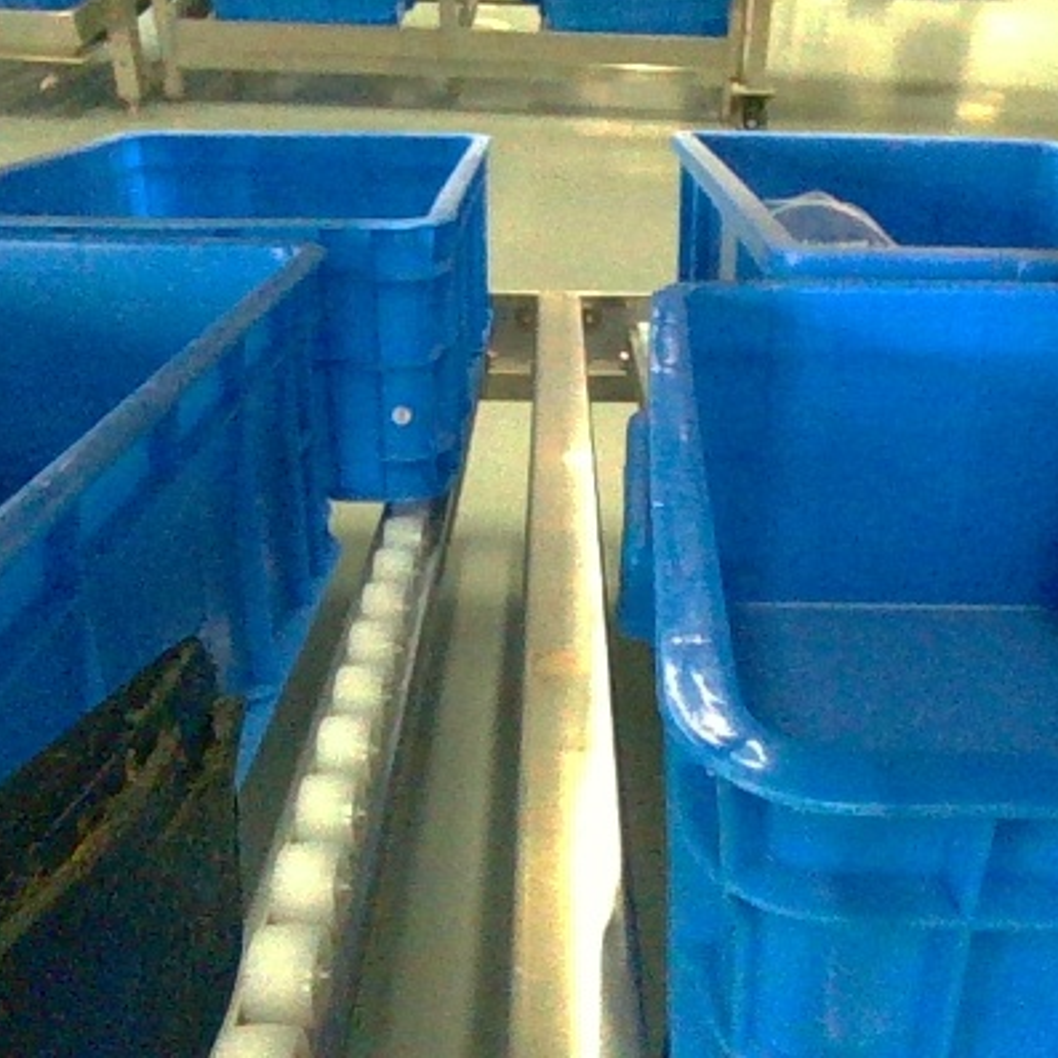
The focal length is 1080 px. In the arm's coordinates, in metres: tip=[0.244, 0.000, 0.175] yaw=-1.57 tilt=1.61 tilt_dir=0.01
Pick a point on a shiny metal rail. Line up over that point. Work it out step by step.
Shiny metal rail: at (560, 688)
Where the gripper would land: below the picture
Offset right in the picture ≈ -0.020 m
Offset up in the picture ≈ 0.280 m
Picture right, in the arm's axes = (cos(yaw), sin(yaw)) = (cos(-1.57), sin(-1.57)) = (0.001, -1.000)
Picture up, in the arm's axes = (-sin(yaw), cos(yaw)) = (1.000, 0.001)
Move = offset right × picture right + offset up × picture up = -0.020 × (0.001, -1.000) + 0.280 × (1.000, 0.001) = (0.280, 0.020) m
New position = tip + move = (0.244, 0.000) + (0.280, 0.020) = (0.524, 0.020) m
Distance to move = √(0.280² + 0.020²) = 0.281 m
Lined up already (within 0.02 m)? 0.281 ≥ 0.02, so no
